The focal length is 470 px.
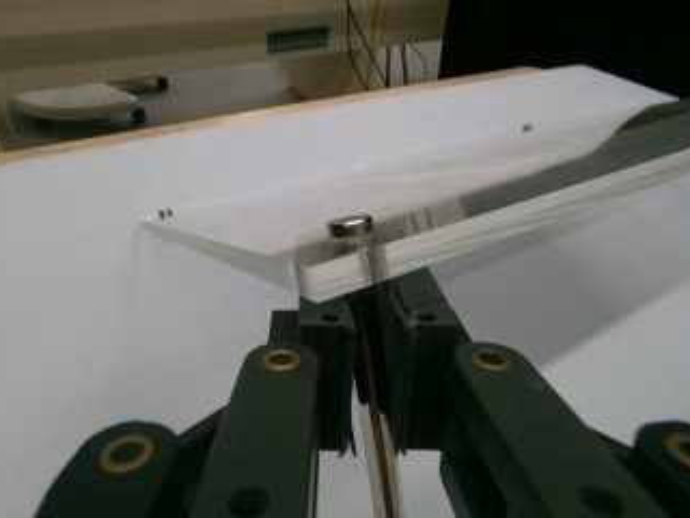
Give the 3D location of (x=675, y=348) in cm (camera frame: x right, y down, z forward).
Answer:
(15.9, 4.3, 23.7)

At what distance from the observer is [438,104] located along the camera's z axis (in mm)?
461

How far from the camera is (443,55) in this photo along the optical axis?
4.501ft

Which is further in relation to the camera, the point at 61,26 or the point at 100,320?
the point at 61,26

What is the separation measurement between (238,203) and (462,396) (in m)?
0.251

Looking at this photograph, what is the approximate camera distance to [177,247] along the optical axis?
10.41 inches

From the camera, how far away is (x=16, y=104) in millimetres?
1570

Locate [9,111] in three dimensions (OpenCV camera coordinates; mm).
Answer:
(-1221, -538, 1601)

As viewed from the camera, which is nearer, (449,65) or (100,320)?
(100,320)

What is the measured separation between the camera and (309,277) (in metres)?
0.080

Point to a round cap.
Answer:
(350, 225)

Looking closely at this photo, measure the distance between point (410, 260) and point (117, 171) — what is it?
0.991 ft

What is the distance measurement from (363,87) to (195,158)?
4.639 ft

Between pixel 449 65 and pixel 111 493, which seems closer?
pixel 111 493

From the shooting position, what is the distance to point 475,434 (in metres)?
0.064

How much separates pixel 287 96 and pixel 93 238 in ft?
6.212

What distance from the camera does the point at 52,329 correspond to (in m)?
0.210

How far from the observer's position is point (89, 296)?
0.749 feet
